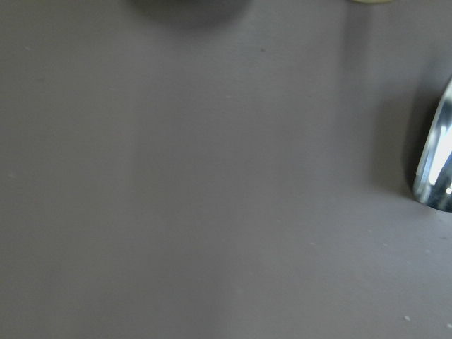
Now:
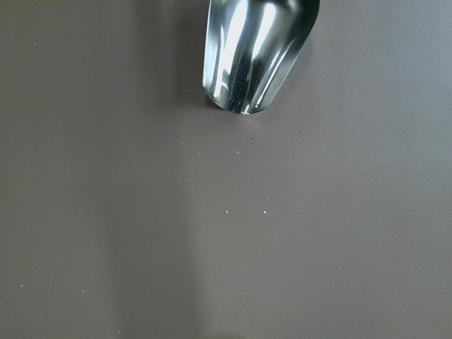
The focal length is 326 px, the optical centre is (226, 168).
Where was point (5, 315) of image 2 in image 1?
out of view
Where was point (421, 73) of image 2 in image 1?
out of view
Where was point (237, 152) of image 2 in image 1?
[427, 251]
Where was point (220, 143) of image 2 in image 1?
[410, 237]
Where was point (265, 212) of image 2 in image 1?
[449, 325]
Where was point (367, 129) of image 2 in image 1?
out of view
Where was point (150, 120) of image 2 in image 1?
[337, 198]
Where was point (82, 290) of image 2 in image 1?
out of view
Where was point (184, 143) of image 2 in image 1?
[370, 230]
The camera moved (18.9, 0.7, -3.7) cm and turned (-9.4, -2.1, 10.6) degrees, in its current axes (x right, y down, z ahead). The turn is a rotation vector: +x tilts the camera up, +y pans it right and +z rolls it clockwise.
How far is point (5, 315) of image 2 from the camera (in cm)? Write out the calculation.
Same point in image 1: out of view, so can't triangulate
Depth by eye ≈ 34.3 cm
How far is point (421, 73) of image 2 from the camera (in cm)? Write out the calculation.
Same point in image 1: out of view, so can't triangulate
Depth by eye ≈ 32.7 cm
